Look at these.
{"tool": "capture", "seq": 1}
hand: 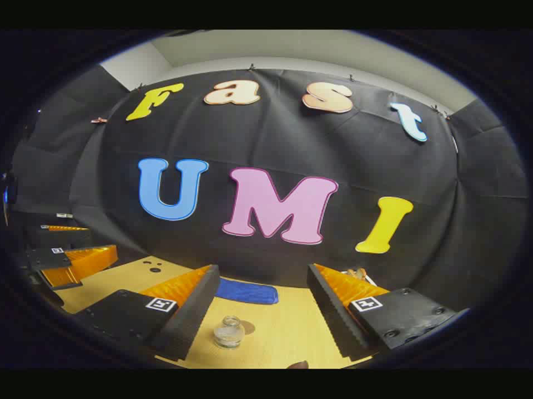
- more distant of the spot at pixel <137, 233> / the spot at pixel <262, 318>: The spot at pixel <137, 233>
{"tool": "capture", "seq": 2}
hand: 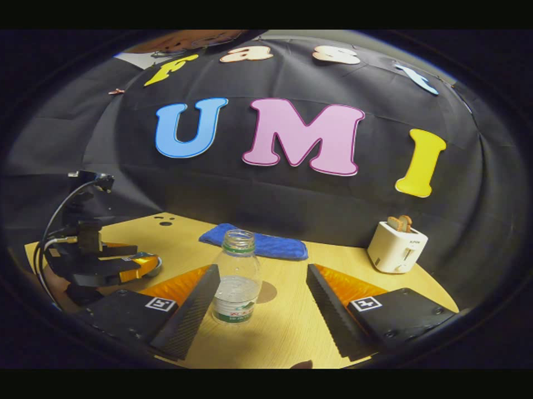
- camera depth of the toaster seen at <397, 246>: 413 millimeters
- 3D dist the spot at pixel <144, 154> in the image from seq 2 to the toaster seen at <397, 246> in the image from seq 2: 1108 millimeters
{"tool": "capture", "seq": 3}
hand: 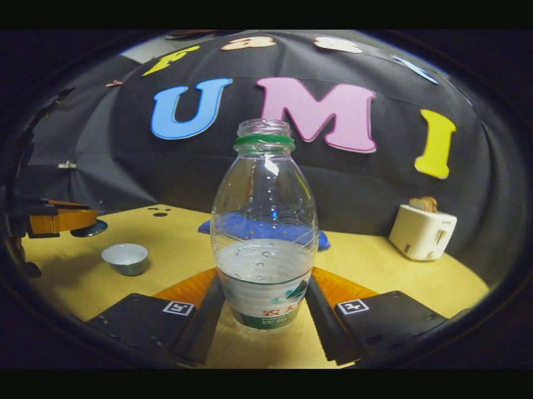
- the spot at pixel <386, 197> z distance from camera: 520 millimeters
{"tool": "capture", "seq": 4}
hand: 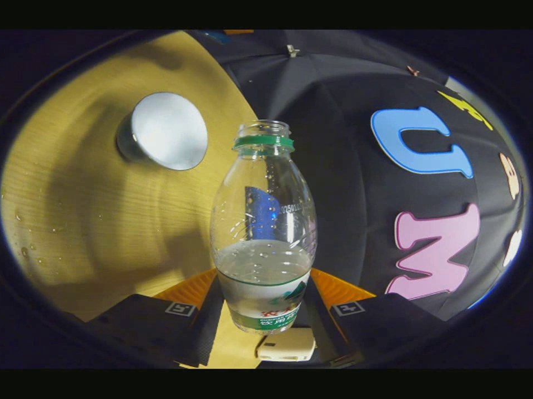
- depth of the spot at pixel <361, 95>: 351 millimeters
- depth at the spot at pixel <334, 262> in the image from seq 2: 525 millimeters
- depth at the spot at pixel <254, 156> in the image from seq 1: 691 millimeters
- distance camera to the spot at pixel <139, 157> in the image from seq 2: 700 millimeters
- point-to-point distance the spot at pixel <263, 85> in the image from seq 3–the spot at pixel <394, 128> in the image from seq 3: 485 millimeters
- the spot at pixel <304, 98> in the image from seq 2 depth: 548 millimeters
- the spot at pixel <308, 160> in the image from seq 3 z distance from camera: 538 millimeters
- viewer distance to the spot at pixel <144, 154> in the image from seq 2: 691 millimeters
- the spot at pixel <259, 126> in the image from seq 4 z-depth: 93 millimeters
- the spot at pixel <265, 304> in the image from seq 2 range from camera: 303 millimeters
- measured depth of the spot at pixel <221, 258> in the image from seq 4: 95 millimeters
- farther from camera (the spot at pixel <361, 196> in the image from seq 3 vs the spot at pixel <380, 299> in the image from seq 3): The spot at pixel <361, 196> in the image from seq 3
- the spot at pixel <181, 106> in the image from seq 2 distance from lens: 600 millimeters
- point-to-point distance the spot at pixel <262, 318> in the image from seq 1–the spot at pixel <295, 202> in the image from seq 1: 529 millimeters
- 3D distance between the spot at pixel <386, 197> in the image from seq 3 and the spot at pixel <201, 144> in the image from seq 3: 683 millimeters
